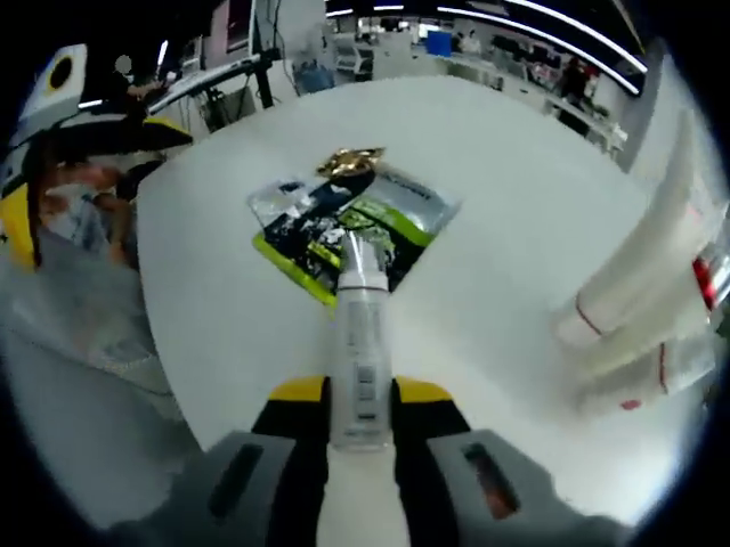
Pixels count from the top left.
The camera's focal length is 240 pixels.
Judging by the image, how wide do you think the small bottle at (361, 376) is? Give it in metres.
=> 0.024 m
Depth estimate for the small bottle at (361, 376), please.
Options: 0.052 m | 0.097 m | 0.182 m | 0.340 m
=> 0.097 m
